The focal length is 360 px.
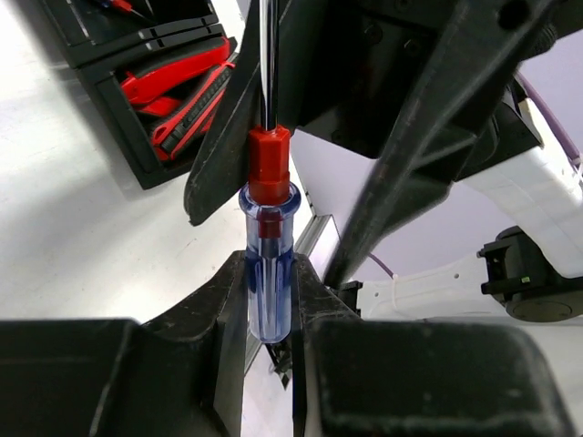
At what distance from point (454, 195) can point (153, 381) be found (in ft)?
2.522

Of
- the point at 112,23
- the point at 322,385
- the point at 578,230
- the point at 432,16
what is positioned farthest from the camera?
the point at 112,23

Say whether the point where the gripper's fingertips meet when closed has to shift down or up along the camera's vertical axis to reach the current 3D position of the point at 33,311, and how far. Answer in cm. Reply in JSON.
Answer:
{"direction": "down", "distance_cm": 5.4}

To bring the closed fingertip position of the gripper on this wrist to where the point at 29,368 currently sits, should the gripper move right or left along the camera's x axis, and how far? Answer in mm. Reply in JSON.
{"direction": "left", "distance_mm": 18}

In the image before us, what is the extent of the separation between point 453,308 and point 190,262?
0.326 metres

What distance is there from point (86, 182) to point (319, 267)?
1.695 ft

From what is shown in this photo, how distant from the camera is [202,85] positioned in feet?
1.256

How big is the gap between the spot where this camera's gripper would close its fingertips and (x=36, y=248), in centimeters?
23.6

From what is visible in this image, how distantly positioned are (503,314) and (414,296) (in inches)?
3.99

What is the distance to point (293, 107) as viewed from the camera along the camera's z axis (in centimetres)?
14.5

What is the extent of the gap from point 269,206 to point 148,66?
11.62 inches

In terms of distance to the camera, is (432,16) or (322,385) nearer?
(322,385)

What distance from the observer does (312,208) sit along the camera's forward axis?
829 millimetres

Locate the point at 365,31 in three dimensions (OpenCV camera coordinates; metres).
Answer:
(0.029, -0.068, 0.127)

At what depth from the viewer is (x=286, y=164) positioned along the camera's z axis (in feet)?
0.353

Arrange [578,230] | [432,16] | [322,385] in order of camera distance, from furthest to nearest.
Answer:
[578,230]
[432,16]
[322,385]

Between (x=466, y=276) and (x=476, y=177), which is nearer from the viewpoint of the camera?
(x=476, y=177)

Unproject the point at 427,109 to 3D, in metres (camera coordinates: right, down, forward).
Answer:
(0.040, -0.031, 0.098)

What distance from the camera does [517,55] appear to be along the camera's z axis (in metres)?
0.103

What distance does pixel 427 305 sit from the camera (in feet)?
1.486

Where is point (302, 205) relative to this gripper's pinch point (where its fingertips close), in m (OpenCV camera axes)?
(0.043, -0.051, 0.594)

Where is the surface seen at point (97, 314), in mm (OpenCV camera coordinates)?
(-170, 84, 322)

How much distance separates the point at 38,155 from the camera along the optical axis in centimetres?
29.4

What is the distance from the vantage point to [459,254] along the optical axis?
0.775 m

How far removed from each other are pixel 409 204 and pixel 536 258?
325 mm

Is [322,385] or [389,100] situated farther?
[389,100]

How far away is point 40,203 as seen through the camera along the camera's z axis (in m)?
0.291
